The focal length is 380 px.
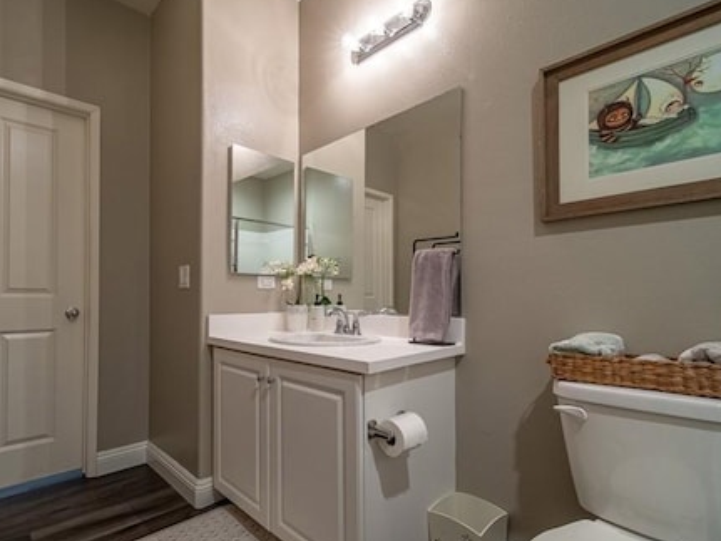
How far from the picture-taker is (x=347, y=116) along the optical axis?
1.94m

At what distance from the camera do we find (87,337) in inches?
74.7

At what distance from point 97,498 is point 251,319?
3.69 feet

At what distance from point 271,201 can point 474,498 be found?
1610 millimetres

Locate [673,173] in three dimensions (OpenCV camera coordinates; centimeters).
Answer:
(81, -25, 112)

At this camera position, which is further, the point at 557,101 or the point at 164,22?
the point at 164,22

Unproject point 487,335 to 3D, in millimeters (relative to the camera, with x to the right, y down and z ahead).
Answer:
(436, 238, 1405)

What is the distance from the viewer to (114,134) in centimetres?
207

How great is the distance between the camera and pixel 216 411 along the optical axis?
1.63 metres

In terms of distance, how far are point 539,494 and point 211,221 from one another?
5.52ft

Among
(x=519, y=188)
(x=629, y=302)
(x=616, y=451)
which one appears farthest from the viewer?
(x=519, y=188)

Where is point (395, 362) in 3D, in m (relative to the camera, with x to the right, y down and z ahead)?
(0.09, 0.28, 1.15)

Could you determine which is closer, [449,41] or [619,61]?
[619,61]

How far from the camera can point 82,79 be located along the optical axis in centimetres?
197

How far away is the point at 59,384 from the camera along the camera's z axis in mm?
1809

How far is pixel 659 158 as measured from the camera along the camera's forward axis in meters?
1.14

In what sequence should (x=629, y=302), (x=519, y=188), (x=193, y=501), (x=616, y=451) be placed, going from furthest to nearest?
(x=193, y=501) > (x=519, y=188) > (x=629, y=302) > (x=616, y=451)

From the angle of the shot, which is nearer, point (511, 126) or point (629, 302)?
point (629, 302)

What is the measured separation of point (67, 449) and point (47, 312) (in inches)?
28.7

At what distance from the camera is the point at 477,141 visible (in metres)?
1.48

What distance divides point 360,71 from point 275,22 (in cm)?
65

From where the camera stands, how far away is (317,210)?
6.71ft

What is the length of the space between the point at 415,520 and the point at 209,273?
1.31 m
